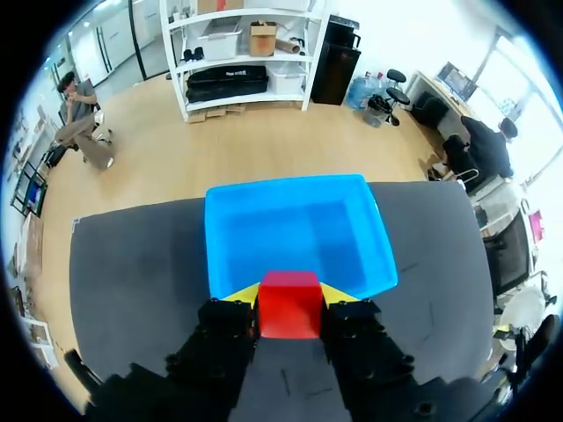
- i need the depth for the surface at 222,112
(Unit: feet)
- It's 4.4 feet away.
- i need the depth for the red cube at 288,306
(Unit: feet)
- It's 0.3 feet away.
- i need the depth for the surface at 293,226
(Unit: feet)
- It's 0.9 feet away.
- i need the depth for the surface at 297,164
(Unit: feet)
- It's 4.1 feet away.
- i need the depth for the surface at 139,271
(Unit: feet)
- It's 0.7 feet away.
